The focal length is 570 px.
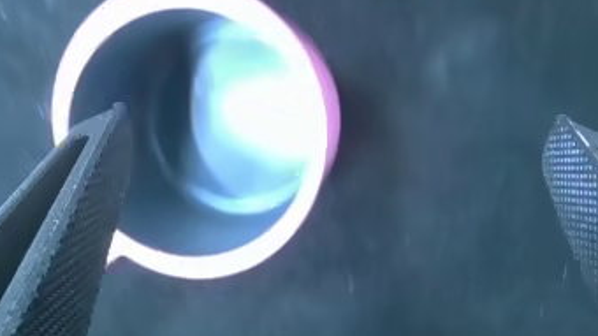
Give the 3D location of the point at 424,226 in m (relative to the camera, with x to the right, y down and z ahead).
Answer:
(0.046, 0.021, 0.212)

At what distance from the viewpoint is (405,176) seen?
0.689ft

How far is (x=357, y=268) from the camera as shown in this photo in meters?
0.220

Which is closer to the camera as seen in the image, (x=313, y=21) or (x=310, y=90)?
(x=310, y=90)

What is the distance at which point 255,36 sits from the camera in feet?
0.698

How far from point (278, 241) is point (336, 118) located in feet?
0.181

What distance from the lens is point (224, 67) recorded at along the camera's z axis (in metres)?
0.217

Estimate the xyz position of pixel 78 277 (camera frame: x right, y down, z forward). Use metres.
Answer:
(-0.038, 0.019, 0.098)

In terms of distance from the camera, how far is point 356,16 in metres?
0.203

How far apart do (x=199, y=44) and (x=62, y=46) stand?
0.197ft

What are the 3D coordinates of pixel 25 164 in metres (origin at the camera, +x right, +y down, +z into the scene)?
(-0.118, -0.002, 0.244)

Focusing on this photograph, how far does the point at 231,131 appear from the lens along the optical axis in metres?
0.222

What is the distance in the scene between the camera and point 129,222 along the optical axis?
19.1cm

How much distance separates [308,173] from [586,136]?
73 mm

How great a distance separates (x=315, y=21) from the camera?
0.206 m

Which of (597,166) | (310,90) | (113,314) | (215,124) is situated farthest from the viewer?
(113,314)

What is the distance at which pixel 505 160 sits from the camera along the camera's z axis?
0.201m

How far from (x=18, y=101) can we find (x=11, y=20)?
1.32 inches

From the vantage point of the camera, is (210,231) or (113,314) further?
(113,314)

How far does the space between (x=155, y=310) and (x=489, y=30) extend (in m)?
0.172

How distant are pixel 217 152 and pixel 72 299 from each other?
133 millimetres

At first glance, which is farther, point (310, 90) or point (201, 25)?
point (201, 25)

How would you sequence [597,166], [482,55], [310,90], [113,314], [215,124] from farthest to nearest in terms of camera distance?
[113,314] > [215,124] > [482,55] > [310,90] > [597,166]
